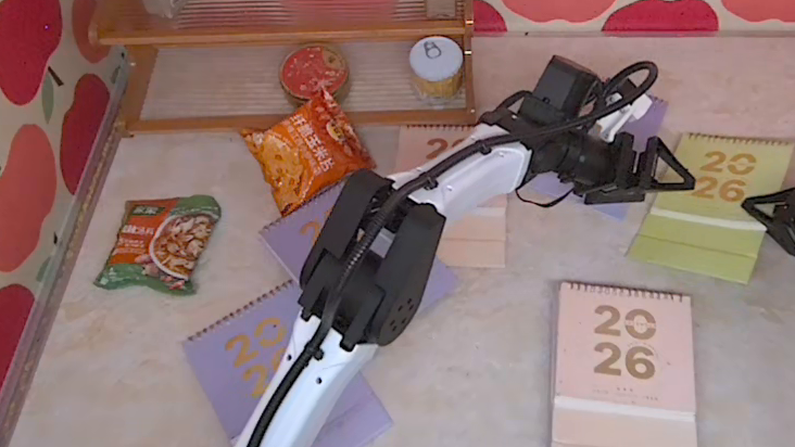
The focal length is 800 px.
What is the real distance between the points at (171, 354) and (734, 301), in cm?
66.3
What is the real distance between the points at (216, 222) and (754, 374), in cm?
67.7
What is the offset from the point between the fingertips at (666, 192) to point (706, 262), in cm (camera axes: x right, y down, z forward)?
4.7, 8.4, -0.7
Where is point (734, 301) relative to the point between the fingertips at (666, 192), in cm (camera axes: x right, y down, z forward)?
7.6, 12.8, -2.3
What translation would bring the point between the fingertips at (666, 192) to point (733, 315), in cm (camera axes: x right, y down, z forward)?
7.1, 14.1, -3.6
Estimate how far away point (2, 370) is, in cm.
94.8
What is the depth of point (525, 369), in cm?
89.8
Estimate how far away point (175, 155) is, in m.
1.100
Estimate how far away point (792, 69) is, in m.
1.199
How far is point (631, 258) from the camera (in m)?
0.990
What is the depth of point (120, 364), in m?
0.910
